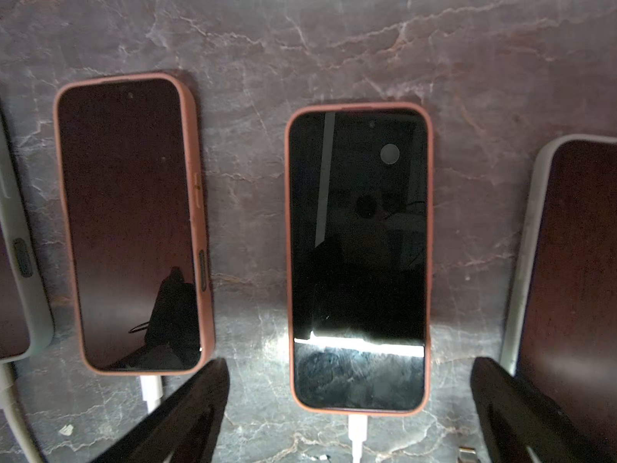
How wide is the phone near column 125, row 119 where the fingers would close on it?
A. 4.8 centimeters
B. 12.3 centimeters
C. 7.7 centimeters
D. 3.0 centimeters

C

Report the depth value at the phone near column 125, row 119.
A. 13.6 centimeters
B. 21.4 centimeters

A

